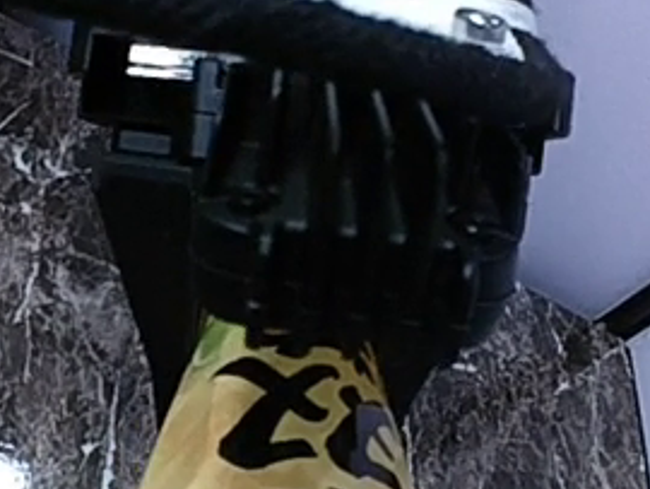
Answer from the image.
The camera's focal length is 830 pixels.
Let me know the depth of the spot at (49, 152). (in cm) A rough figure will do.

About 55 centimeters from the camera.

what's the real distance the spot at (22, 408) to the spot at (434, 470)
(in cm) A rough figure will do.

They're about 30 centimeters apart.

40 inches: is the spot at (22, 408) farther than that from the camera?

no

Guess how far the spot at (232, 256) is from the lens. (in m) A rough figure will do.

The camera is 0.08 meters from the spot at (232, 256).

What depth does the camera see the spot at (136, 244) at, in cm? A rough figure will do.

Its depth is about 15 centimeters.

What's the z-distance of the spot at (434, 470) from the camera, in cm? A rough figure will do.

Its depth is about 59 centimeters.

